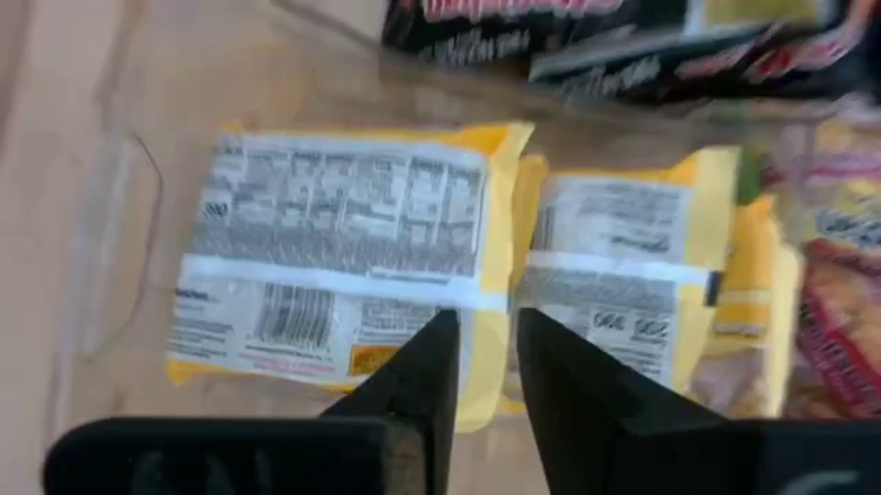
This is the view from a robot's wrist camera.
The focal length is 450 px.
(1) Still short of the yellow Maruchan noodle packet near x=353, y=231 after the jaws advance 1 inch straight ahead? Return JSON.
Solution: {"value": true}
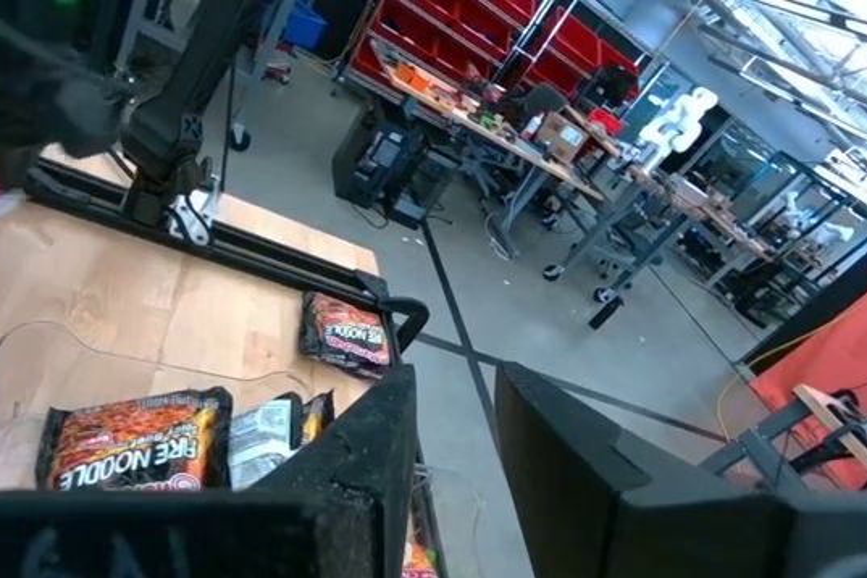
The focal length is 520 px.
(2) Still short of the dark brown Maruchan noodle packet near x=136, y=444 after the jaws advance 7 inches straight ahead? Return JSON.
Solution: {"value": true}
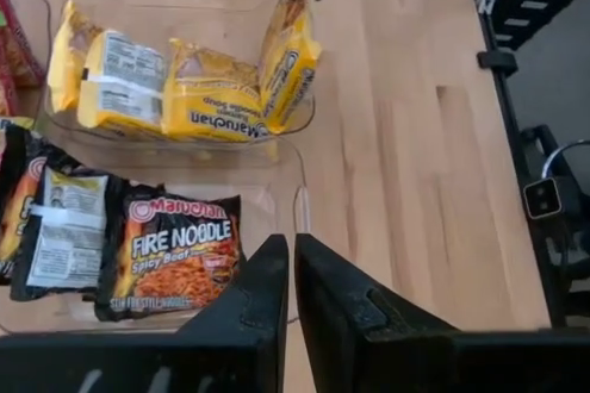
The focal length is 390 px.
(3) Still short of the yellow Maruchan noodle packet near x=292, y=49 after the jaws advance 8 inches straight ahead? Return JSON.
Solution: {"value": true}
